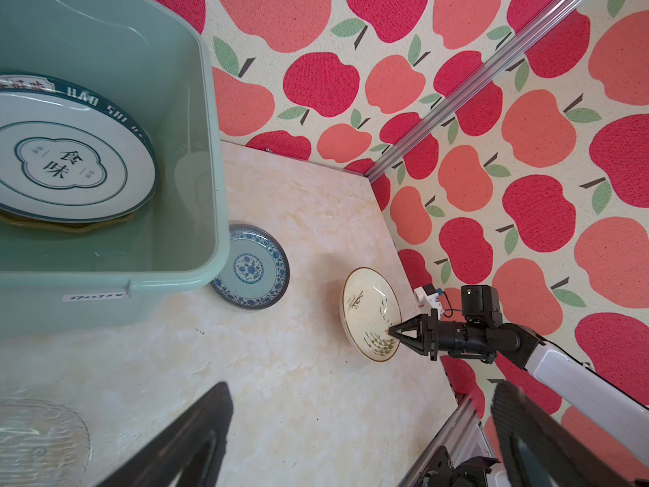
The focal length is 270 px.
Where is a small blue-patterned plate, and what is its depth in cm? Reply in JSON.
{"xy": [252, 281], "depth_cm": 48.1}
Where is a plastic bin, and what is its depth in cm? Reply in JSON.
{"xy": [124, 48], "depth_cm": 36.4}
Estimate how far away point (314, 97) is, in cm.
61.4
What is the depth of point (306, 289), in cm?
55.8
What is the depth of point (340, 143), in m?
0.794
